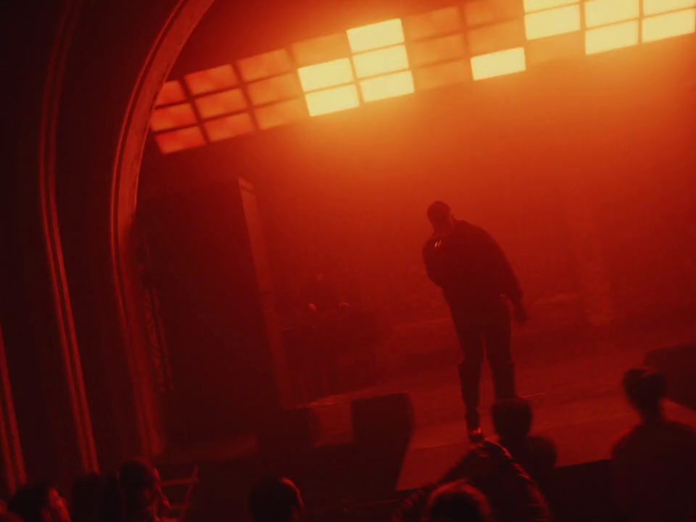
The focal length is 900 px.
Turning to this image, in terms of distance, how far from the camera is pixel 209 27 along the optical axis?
9852 millimetres

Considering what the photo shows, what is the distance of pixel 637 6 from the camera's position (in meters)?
9.81

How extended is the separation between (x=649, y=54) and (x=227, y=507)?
7357mm

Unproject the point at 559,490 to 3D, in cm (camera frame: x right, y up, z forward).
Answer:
(107, -117, 456)

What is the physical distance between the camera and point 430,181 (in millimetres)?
11477

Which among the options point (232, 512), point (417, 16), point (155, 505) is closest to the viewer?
point (155, 505)

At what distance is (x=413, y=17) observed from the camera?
384 inches

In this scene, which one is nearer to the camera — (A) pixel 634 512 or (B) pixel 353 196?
(A) pixel 634 512

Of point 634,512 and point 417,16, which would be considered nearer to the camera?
point 634,512

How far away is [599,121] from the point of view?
11016mm

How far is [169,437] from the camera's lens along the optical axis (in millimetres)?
7855

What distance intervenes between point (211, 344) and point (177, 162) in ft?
11.7

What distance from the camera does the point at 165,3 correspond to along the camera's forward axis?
21.6ft

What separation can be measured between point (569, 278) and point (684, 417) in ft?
19.4

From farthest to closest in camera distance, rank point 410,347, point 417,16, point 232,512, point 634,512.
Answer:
point 410,347 > point 417,16 > point 232,512 > point 634,512

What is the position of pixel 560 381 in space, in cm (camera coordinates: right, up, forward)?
(201, -114, 848)

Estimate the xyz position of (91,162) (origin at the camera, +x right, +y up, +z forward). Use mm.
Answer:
(-1946, 746, 6805)

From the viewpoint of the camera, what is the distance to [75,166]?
22.3 feet

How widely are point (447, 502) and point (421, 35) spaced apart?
8129 millimetres

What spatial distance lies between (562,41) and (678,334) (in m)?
3.55

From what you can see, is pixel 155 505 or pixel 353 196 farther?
pixel 353 196

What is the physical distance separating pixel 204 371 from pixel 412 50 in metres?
4.42

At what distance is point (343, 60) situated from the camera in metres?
10.1
